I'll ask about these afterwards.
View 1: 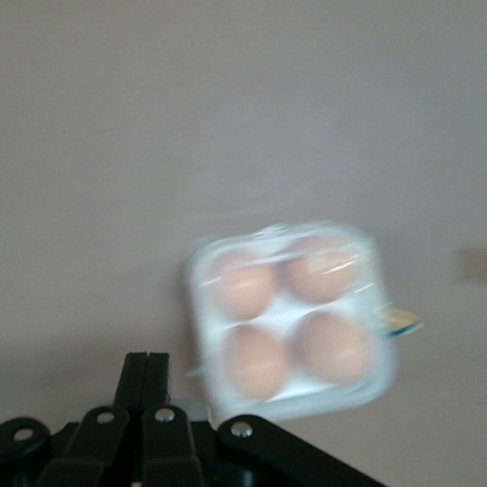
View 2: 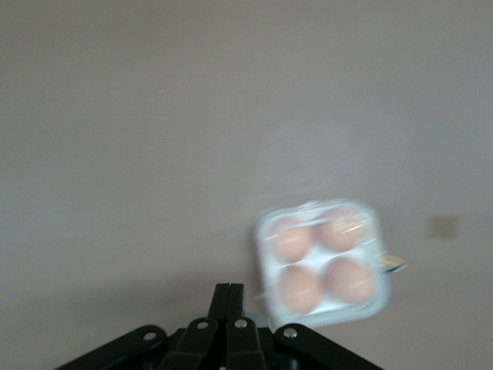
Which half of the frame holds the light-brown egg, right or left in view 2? Right.
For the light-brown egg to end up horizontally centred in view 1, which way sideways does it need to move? Left.
